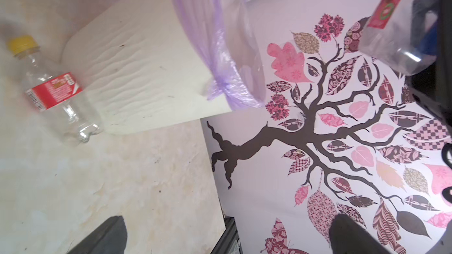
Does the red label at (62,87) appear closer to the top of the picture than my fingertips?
yes

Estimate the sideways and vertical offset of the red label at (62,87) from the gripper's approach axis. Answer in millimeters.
left: 230 and down: 30

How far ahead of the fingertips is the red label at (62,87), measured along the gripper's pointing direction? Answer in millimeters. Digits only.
226

